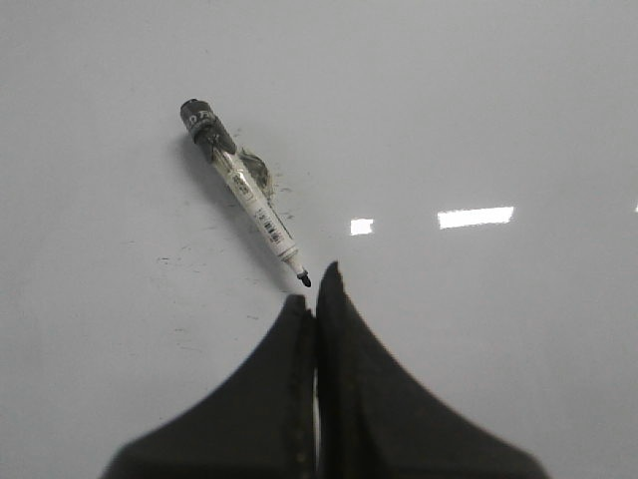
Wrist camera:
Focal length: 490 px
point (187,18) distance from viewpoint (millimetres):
348
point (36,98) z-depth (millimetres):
336
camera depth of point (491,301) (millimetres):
317
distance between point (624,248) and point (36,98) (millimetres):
405
